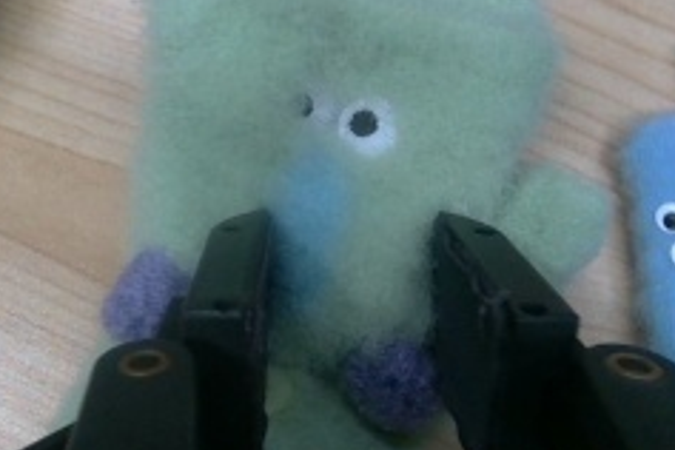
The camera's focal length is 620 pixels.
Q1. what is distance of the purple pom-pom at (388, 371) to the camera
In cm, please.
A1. 8.8

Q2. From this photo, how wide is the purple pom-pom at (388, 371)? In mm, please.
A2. 12

